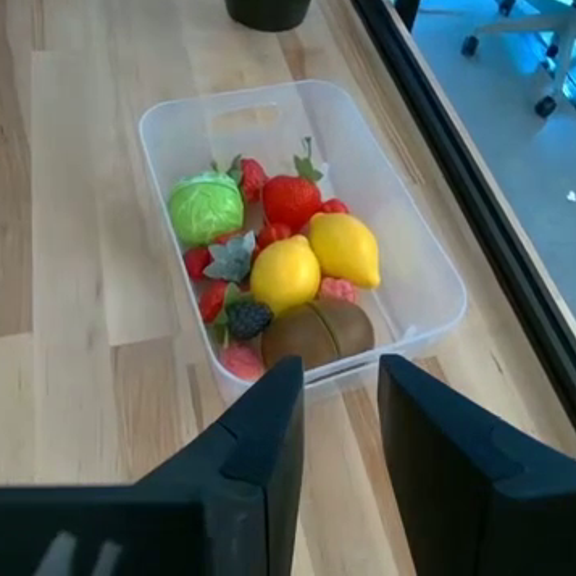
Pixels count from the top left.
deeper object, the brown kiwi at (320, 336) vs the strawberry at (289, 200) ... strawberry
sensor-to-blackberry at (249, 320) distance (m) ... 0.309
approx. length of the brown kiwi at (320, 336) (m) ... 0.067
